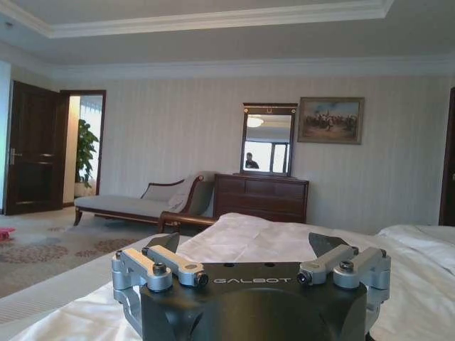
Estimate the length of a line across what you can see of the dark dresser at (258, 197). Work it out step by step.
Real size ≈ 111.1 cm
Edge pixels: (215, 195), (306, 200)
Apparent size = √((306 − 215)² + (200 − 195)²) = 91 px
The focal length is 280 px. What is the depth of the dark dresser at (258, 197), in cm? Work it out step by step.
Distance = focal length × real size ÷ apparent size = 280 × 111.1 ÷ 91 = 341.8 cm
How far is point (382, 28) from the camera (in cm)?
280.9
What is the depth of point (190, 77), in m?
4.101
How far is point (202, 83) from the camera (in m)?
4.055
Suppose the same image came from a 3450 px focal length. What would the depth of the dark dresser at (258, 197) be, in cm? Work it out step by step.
Distance = focal length × real size ÷ apparent size = 3450 × 111.1 ÷ 91 = 4212.0 cm
